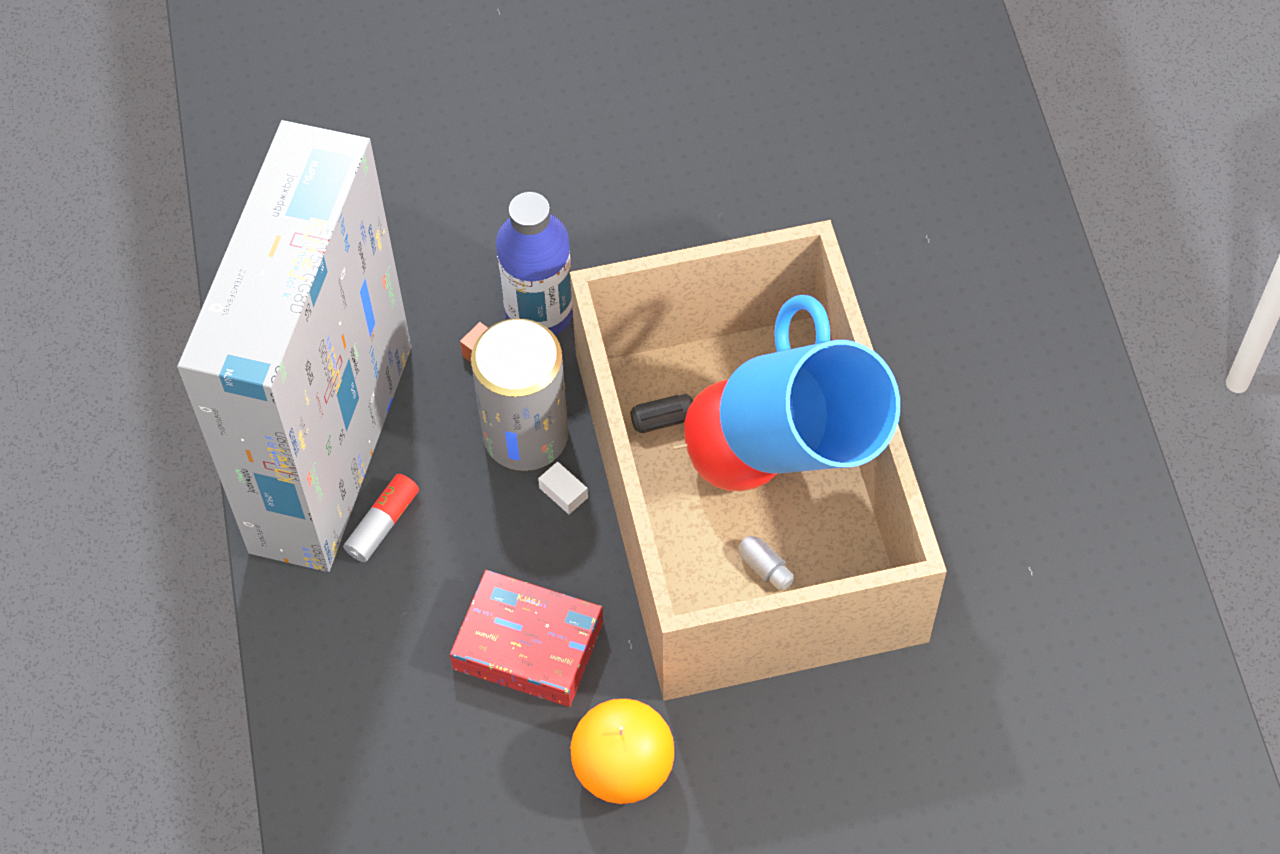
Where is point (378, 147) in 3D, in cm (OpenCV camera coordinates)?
(-21.8, -23.3, 185.2)

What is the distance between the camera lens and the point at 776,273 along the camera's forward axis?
169.2 cm

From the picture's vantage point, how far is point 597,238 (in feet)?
5.918

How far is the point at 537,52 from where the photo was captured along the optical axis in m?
1.898

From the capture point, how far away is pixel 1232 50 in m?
3.004

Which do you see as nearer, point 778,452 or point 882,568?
point 778,452

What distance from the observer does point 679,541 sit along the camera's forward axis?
5.463 feet

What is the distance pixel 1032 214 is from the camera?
180.9cm

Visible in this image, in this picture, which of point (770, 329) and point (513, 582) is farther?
point (770, 329)

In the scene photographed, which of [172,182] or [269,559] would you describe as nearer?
[269,559]

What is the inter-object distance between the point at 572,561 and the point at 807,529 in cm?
17.8

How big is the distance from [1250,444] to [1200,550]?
16.3 cm

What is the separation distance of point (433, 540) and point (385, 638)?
8.6cm

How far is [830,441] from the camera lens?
1619mm

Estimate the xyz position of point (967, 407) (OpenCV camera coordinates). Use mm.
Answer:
(254, -15, 1722)

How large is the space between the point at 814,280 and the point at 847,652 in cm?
29.7

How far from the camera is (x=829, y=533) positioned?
166.7 centimetres
